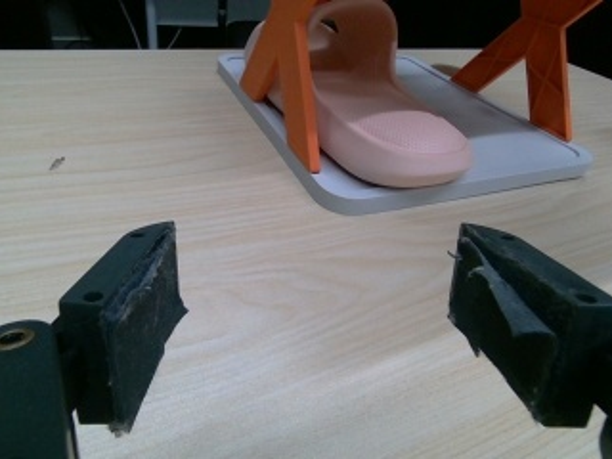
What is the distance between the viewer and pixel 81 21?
6.126ft

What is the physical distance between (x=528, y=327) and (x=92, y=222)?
20.4cm

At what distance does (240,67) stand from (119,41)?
6.186 feet

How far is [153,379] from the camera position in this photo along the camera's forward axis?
151 millimetres

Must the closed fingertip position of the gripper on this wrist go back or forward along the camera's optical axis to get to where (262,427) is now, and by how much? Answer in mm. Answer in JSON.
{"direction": "forward", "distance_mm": 31}

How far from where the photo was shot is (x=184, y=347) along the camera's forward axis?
6.45 inches

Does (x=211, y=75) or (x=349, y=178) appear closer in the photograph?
(x=349, y=178)

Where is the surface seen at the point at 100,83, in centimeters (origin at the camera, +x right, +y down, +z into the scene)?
(-17.9, -12.7, 34.8)

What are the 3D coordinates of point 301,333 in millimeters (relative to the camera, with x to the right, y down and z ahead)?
(-2, 45, 178)

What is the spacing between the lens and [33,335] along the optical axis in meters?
0.064

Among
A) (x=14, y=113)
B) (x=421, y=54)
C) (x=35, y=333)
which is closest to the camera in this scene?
(x=35, y=333)

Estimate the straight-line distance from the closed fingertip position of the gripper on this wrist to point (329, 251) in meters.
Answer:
0.110

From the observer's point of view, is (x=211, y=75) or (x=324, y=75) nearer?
(x=324, y=75)

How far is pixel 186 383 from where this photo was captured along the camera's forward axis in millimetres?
152

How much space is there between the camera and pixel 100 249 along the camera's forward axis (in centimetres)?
19.7

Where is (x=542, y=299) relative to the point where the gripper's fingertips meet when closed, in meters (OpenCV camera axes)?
(0.039, 0.005, -0.039)

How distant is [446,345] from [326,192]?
0.108 metres

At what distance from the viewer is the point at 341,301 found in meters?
0.196

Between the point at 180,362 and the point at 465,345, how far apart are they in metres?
0.123

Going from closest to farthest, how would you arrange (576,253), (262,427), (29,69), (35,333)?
(35,333), (262,427), (576,253), (29,69)

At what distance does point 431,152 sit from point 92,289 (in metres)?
0.219

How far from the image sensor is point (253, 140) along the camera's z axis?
306 mm

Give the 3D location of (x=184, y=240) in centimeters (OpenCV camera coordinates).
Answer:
(-6.3, 0.5, 21.2)

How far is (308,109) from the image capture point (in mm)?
254

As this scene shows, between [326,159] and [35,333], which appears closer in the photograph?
[35,333]

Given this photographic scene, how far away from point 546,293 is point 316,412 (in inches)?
4.07

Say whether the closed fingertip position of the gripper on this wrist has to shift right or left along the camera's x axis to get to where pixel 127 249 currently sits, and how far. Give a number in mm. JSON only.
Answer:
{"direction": "left", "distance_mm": 41}
